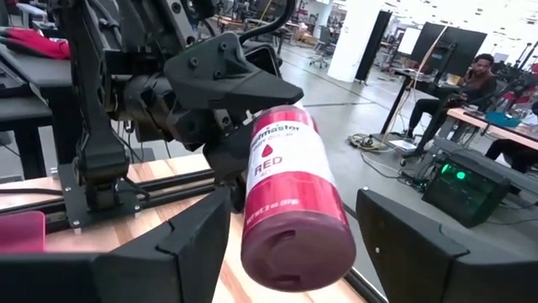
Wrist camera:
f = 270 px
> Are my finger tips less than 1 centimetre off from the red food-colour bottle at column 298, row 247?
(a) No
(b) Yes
a
